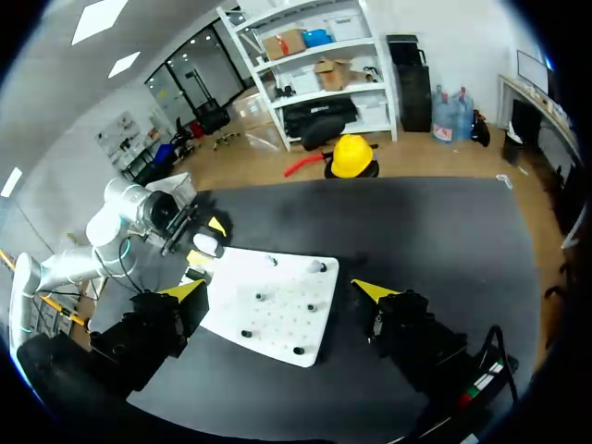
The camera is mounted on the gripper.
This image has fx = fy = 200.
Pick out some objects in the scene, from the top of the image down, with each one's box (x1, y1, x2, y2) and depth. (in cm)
cardboard box: [314, 57, 351, 91], 125.1 cm
white plastic bin: [289, 66, 321, 95], 144.0 cm
black cabinet: [396, 66, 432, 132], 122.3 cm
white metal shelf: [271, 82, 385, 109], 135.3 cm
cardboard box: [232, 87, 272, 130], 182.3 cm
white plastic bin: [352, 92, 388, 124], 147.7 cm
black office chair: [195, 98, 240, 151], 272.7 cm
black office chair: [170, 117, 194, 159], 339.3 cm
white metal shelf: [288, 121, 390, 142], 171.2 cm
yellow hard hat: [331, 134, 373, 179], 92.8 cm
white plastic bin: [145, 173, 196, 208], 52.6 cm
white perforated board: [201, 248, 339, 367], 26.2 cm

